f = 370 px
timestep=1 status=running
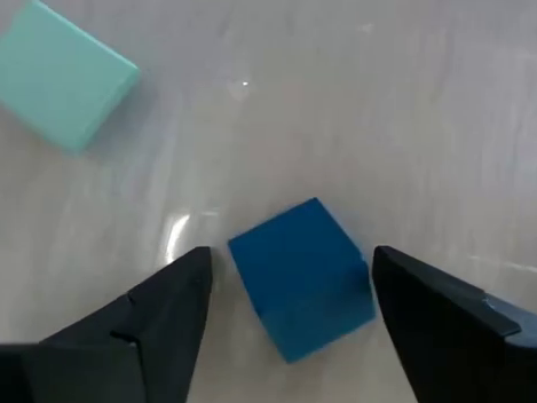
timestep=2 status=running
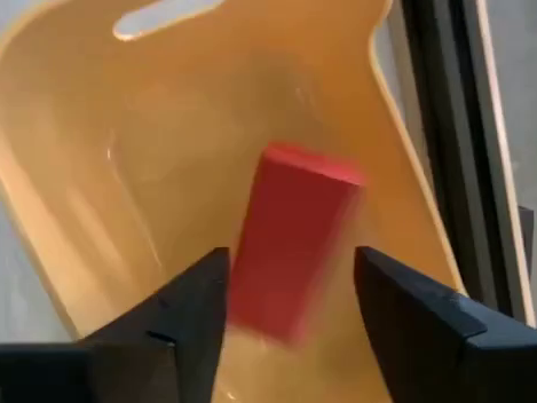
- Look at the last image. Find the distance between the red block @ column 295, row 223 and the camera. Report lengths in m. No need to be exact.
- ~0.12 meters
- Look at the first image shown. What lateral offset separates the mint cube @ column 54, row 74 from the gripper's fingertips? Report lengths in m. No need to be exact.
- 0.07 meters left
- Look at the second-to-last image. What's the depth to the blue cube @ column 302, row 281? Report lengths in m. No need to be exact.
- ~0.10 meters
